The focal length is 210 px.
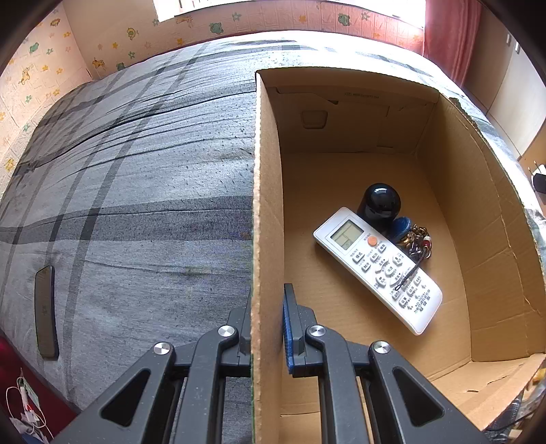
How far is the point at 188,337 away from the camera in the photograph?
163mm

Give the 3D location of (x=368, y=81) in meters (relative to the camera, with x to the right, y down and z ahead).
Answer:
(0.102, -0.159, 0.154)

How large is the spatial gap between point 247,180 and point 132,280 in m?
0.17

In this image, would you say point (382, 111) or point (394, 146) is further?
point (394, 146)

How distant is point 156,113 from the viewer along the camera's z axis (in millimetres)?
343

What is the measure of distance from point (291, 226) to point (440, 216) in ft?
0.62

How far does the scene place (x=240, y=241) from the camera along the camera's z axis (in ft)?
0.66

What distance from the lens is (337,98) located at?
0.584 feet

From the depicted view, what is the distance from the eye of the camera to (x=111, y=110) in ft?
1.32

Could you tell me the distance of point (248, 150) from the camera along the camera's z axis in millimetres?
257

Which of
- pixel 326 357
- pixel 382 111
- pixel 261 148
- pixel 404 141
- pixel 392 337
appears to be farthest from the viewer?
pixel 404 141

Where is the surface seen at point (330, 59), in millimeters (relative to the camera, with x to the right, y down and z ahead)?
(164, -473, 397)

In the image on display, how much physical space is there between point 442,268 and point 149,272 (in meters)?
0.31

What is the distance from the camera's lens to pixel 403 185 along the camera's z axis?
21.4 cm

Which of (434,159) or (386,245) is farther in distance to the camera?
(434,159)

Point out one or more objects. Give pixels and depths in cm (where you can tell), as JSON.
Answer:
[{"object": "dark phone", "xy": [45, 311]}, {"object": "white remote control", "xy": [377, 268], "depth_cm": 15.7}]

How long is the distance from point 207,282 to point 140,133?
33.5 centimetres

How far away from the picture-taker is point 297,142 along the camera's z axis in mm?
234
